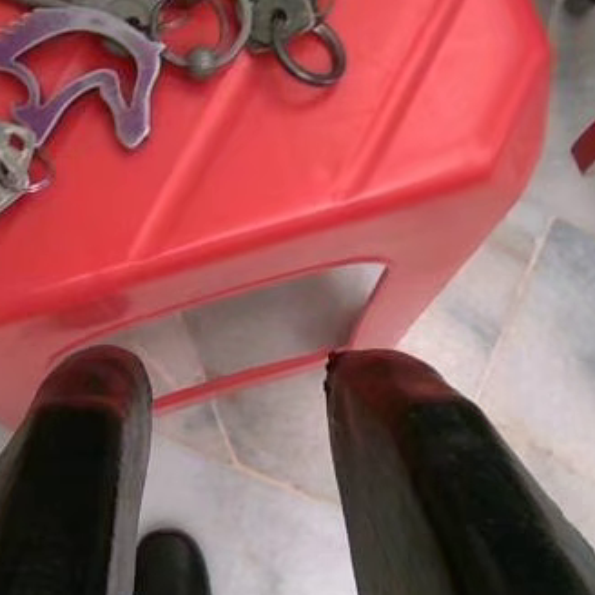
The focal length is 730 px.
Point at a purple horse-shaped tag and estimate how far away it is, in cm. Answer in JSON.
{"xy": [78, 68], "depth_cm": 24.2}
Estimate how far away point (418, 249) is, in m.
0.30
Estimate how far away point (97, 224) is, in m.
0.24
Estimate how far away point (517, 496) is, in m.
0.06
